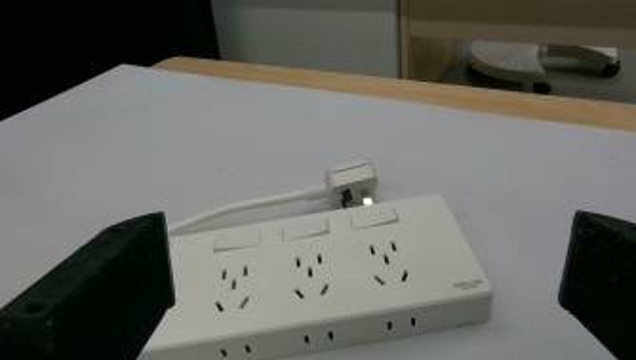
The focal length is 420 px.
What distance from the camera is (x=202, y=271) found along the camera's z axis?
0.244m

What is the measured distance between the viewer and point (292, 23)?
1.608 metres

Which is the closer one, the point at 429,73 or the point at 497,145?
the point at 497,145

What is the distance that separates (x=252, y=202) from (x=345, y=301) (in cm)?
11.5

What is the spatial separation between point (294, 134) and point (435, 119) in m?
0.139

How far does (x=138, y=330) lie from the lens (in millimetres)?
78

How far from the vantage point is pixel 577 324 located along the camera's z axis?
0.208 meters

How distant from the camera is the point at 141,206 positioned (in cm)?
34.9

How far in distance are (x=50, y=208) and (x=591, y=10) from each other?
1422 millimetres

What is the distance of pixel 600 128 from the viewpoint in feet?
1.152

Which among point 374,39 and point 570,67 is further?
point 570,67

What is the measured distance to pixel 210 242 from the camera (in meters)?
0.263

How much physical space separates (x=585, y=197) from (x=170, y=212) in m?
0.312

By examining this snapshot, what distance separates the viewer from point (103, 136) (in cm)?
47.3

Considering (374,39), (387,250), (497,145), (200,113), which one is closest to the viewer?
(387,250)

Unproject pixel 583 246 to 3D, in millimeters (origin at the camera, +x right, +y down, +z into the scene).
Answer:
(56, 14, 85)

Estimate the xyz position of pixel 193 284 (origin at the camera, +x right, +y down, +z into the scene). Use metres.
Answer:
(-0.071, 0.060, 0.235)

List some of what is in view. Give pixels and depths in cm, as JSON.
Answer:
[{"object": "power strip", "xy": [324, 279], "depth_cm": 22.6}]
